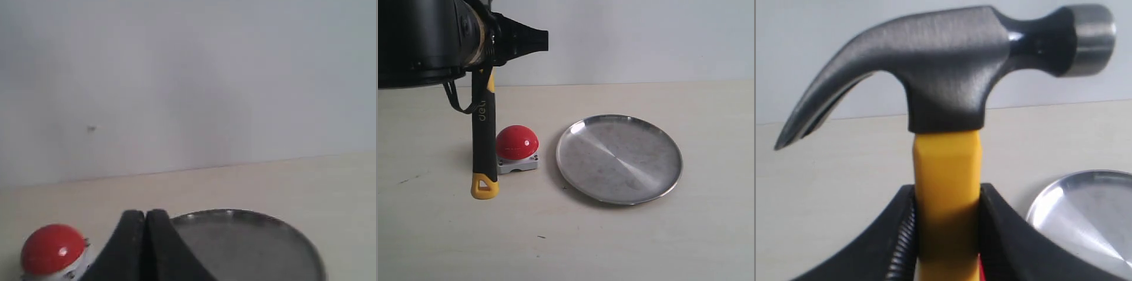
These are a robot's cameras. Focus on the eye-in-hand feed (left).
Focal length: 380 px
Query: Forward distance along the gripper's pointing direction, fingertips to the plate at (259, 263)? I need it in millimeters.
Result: 284 mm or so.
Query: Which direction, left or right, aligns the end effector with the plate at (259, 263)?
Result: Right, that's it.
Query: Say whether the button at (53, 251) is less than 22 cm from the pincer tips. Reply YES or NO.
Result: NO
